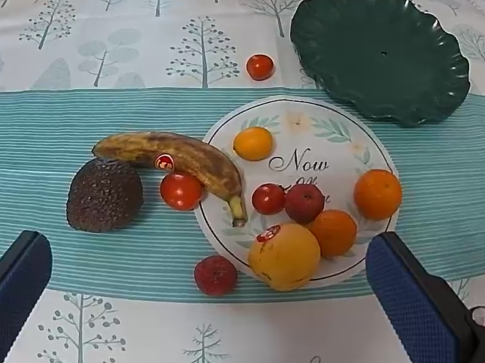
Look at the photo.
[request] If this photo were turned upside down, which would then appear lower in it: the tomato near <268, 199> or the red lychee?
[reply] the tomato
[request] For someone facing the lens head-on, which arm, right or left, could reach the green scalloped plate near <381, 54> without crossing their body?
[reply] left
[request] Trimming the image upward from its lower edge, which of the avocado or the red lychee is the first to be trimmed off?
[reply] the red lychee
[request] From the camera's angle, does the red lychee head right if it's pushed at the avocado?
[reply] no
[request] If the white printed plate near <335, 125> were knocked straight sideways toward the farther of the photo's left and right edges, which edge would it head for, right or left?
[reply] left
